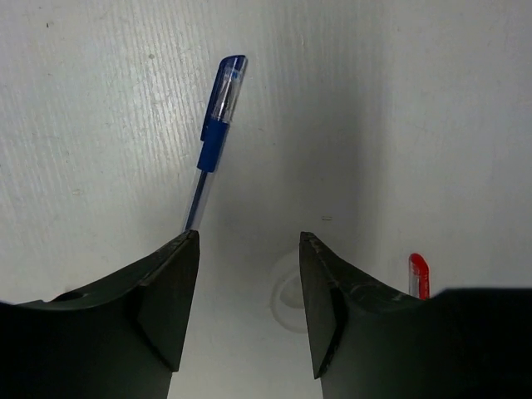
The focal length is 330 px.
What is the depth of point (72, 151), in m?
0.187
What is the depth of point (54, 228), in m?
0.198
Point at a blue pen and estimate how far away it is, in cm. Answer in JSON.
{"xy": [219, 114], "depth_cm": 18.0}
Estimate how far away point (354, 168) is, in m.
0.199
